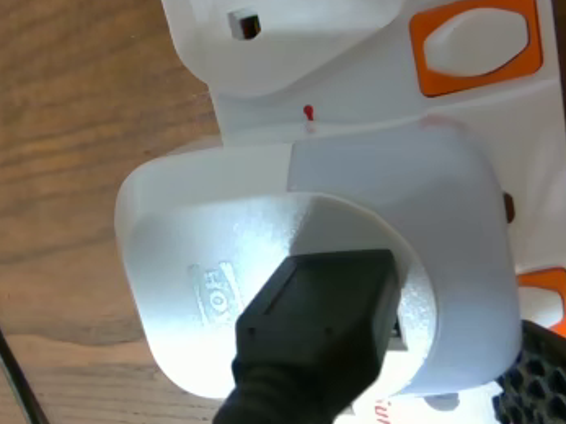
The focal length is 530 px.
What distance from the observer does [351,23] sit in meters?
0.097

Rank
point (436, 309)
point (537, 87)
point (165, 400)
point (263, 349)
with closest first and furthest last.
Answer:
point (263, 349), point (436, 309), point (537, 87), point (165, 400)

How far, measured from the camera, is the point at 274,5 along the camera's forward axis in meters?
0.099

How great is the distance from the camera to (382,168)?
80 mm

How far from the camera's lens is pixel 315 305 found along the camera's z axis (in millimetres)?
64

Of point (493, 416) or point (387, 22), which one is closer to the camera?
point (387, 22)

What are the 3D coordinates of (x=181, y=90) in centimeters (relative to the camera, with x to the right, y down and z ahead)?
(-2.8, -3.3, 14.2)

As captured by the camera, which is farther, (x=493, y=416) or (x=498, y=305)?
(x=493, y=416)

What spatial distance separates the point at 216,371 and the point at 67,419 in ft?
0.469

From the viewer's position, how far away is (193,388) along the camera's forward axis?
10.3 centimetres

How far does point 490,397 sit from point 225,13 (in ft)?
0.313

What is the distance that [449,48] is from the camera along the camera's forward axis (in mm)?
97

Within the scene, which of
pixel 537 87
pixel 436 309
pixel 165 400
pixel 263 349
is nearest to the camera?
pixel 263 349

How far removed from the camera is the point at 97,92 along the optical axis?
0.493ft

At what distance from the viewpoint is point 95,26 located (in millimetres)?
143

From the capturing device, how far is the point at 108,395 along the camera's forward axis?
0.638 feet

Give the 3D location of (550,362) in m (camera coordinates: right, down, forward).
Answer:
(0.040, 0.023, 0.087)

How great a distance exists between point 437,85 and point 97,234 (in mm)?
117

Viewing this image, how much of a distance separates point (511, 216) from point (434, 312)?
0.121ft

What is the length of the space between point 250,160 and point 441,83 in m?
0.040

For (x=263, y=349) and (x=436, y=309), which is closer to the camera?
(x=263, y=349)

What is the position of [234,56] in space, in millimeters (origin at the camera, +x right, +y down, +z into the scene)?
(-10, -31, 105)

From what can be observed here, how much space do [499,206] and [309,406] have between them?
44 millimetres
